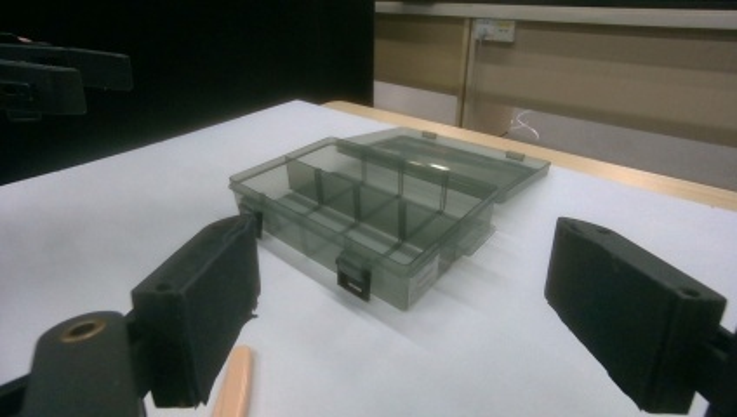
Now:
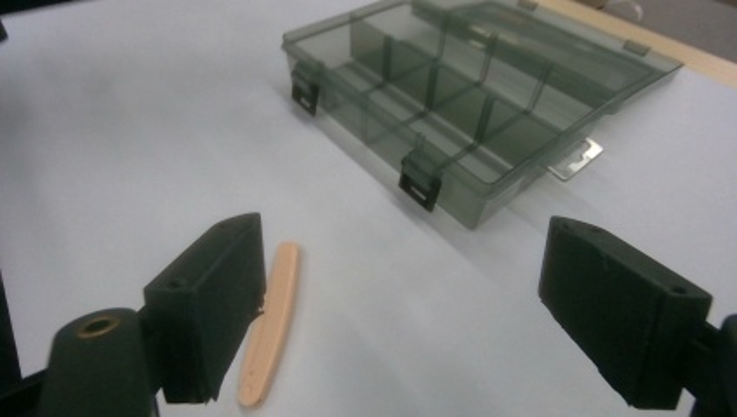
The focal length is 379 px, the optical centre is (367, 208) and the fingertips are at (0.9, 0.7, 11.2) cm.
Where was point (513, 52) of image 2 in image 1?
[417, 168]
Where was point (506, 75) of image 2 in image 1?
[418, 187]
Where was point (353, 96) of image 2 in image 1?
[293, 217]
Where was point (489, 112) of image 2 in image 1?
[404, 214]
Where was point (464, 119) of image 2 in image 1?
[388, 223]
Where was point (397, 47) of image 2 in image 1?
[326, 177]
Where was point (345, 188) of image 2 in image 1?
[291, 294]
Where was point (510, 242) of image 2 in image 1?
[440, 316]
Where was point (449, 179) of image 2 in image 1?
[379, 271]
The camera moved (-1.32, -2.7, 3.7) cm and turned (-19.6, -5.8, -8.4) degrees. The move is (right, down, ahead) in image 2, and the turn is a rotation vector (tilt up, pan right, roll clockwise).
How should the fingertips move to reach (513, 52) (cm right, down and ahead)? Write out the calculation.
Same point in image 1: (417, 168)
Lens distortion: small
Without the rotation = (417, 168) rotated by (19.6, 5.8, 8.4) degrees = (480, 36)
Disparity in x = 480 − 513 = -33 px
Pixels from centre = 480 − 367 = 113 px
Depth = (focal length × move right − pixels from centre × move ahead) / disparity = (379 × (-1.32) − 113 × 3.7) / (-33) = (-500.28 − 418.1) / (-33) = -918.38 / (-33) = 27.8 cm
Right of the camera = (x − centre x) × depth / focal length = (513 − 367) × 27.8 / 379 = 10.7 cm
Down from the camera = (y − centre y) × depth / focal length = (52 − 208) × 27.8 / 379 = -11.4 cm
From the fingertips = (right, down, depth) − fingertips = (10.7, -11.4, 27.8) − (0.9, 0.7, 11.2) = (9.8, -12.1, 16.6) cm
Between the fingers? no
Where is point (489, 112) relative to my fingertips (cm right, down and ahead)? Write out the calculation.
Same point in image 1: (404, 214)
Lens distortion: small
Without the rotation = (404, 214) rotated by (19.6, 5.8, 8.4) degrees = (455, 88)
Disparity in x = 455 − 489 = -34 px
Pixels from centre = 455 − 367 = 88 px
Depth = (focal length × move right − pixels from centre × move ahead) / disparity = (379 × (-1.32) − 88 × 3.7) / (-34) = (-500.28 − 325.6) / (-34) = -825.88 / (-34) = 24.3 cm
Right of the camera = (x − centre x) × depth / focal length = (489 − 367) × 24.3 / 379 = 7.8 cm
Down from the camera = (y − centre y) × depth / focal length = (112 − 208) × 24.3 / 379 = -6.2 cm
From the fingertips = (right, down, depth) − fingertips = (7.8, -6.2, 24.3) − (0.9, 0.7, 11.2) = (6.9, -6.9, 13.1) cm
Between the fingers? no
